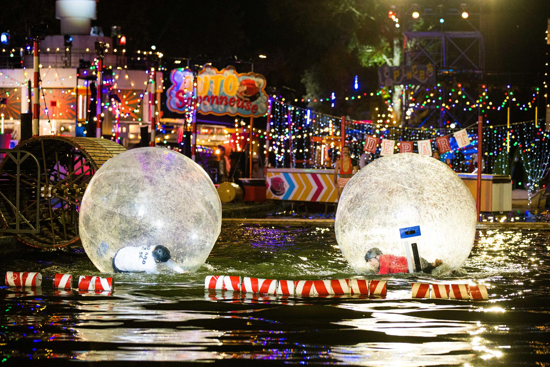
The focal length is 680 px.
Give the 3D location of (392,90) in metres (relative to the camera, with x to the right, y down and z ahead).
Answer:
(6.40, -5.05, 37.07)

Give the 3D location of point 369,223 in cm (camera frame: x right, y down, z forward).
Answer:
(118, 50, 852)

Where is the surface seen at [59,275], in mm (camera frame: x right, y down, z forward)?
(-2622, 1124, 8287)

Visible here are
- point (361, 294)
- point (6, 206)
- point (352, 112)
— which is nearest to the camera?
point (361, 294)

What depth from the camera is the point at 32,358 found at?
508cm

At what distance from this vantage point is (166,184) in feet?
27.7

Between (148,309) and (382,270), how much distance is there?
3288 millimetres

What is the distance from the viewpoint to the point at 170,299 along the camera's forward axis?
24.3 feet

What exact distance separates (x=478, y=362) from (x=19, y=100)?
35061 mm

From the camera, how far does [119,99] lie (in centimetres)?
3486

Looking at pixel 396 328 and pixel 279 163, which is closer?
pixel 396 328

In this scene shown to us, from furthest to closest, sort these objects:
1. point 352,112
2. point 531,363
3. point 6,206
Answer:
point 352,112 > point 6,206 > point 531,363

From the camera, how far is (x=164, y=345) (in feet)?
17.9

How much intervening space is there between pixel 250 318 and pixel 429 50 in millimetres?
30253

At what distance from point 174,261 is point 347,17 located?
41.1 m

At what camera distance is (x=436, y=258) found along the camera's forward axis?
8.62m

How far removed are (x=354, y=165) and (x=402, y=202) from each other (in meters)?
13.2

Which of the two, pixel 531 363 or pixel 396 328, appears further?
pixel 396 328

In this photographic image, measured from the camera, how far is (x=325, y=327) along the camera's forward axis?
242 inches

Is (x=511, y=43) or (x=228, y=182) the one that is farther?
(x=511, y=43)

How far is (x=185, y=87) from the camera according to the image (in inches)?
1126

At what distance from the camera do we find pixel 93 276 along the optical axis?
26.8 ft

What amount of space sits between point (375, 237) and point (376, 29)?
38383 mm
